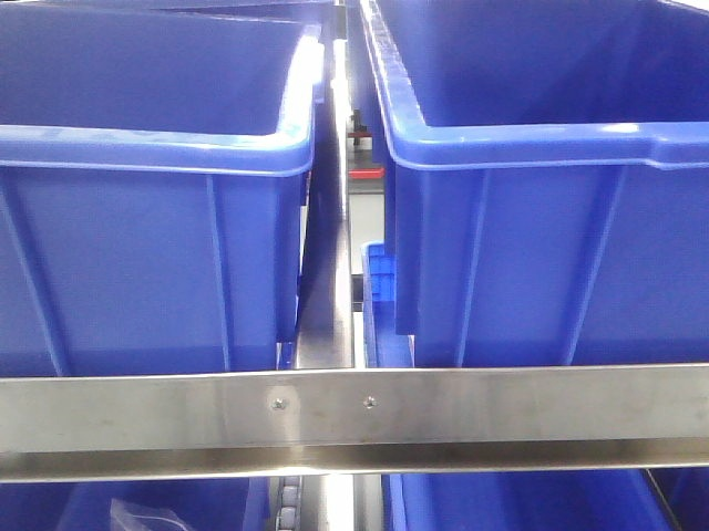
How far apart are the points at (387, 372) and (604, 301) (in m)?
0.136
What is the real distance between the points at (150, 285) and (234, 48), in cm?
33.3
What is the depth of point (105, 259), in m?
0.300
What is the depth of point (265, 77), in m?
0.565
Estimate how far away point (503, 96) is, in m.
0.706
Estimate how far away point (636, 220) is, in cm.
29.4
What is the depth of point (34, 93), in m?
0.566
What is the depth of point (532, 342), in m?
0.339
